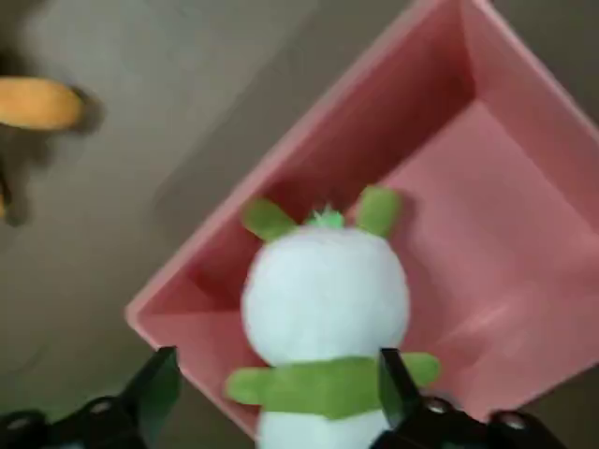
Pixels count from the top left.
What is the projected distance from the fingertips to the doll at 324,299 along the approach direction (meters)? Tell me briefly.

0.083 meters.

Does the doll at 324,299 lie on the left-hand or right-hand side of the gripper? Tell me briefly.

Hmm, right.

